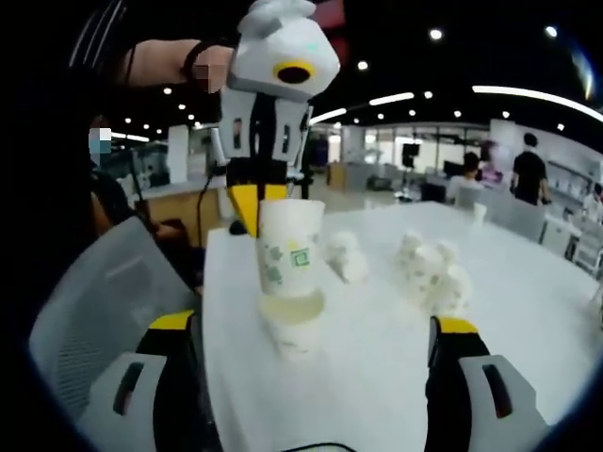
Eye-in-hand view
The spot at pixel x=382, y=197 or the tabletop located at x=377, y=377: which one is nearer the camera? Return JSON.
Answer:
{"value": "tabletop located at x=377, y=377"}
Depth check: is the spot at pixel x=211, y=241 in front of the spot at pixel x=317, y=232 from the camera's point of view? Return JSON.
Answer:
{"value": false}
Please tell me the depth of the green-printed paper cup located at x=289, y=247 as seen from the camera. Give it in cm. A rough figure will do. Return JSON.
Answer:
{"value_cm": 16}
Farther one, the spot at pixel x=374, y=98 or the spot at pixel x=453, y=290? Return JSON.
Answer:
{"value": "spot at pixel x=374, y=98"}
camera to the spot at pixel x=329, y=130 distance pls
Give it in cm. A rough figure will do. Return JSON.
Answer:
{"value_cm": 545}
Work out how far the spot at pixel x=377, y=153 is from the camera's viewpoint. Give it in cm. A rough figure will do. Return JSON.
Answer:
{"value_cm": 536}
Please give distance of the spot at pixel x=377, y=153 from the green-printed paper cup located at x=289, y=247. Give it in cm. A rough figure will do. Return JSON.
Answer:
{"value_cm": 599}
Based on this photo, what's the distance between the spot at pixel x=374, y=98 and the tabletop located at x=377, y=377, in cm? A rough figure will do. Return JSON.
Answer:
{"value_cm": 528}
